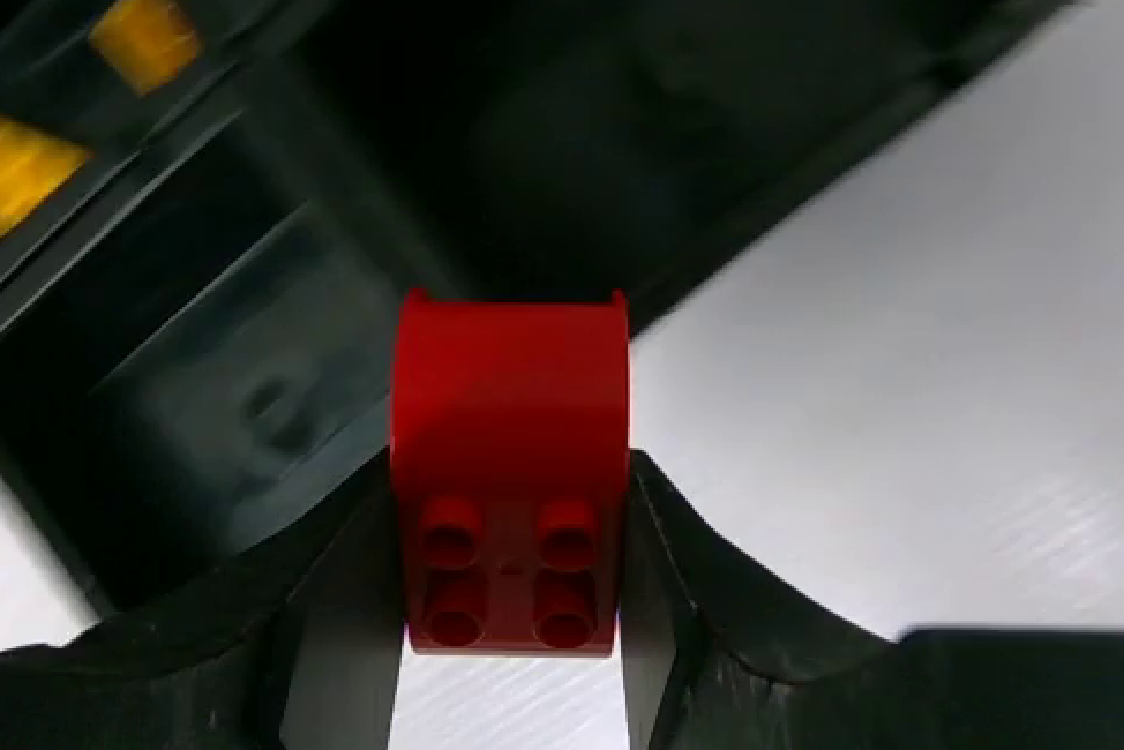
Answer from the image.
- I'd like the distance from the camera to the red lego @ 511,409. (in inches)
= 4.8
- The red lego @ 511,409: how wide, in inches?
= 1.3
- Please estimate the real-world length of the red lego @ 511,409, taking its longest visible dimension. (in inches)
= 2.1
